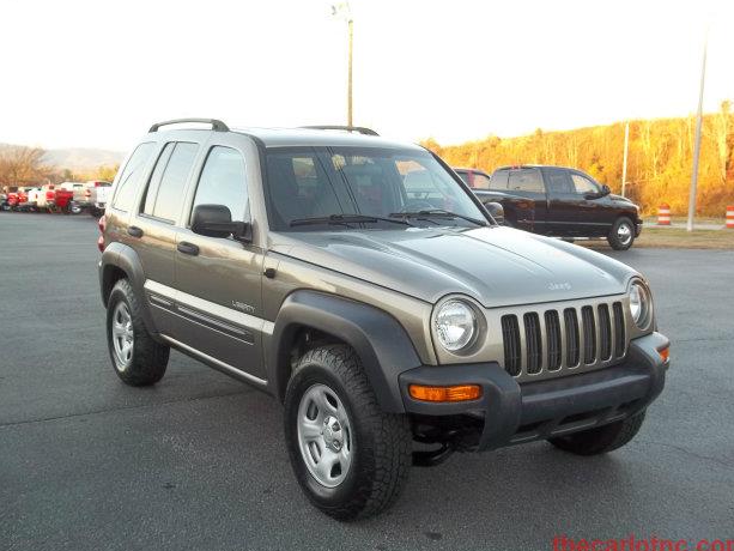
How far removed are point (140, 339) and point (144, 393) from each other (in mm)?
426

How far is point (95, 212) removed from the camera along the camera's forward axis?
3713cm

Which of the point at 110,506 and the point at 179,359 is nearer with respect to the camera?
the point at 110,506

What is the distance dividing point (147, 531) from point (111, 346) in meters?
2.86

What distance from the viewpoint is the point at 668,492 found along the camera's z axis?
4.05 metres

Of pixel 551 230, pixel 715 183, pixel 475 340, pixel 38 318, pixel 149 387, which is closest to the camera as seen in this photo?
pixel 475 340

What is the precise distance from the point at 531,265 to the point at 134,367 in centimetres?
325

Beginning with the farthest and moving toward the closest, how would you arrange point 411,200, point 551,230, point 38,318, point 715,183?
1. point 715,183
2. point 551,230
3. point 38,318
4. point 411,200

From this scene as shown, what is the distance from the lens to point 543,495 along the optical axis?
157 inches

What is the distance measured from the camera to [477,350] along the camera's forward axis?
11.2 feet

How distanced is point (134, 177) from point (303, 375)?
9.73 feet

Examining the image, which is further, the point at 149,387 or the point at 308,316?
the point at 149,387

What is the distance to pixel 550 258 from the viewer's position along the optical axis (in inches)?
160

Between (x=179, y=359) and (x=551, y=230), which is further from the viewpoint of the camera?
(x=551, y=230)

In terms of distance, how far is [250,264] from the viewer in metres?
4.30

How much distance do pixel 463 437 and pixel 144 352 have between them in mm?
2998

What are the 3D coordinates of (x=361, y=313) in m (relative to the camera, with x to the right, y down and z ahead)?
(-0.03, 0.17, 3.54)

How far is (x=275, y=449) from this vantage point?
462cm

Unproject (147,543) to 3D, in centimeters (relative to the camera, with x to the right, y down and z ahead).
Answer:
(-97, 118, 343)

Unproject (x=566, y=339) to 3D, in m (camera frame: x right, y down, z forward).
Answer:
(0.93, 0.30, 3.63)

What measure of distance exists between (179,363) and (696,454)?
4.15m

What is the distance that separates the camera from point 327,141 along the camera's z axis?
490cm

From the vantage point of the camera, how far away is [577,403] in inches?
138
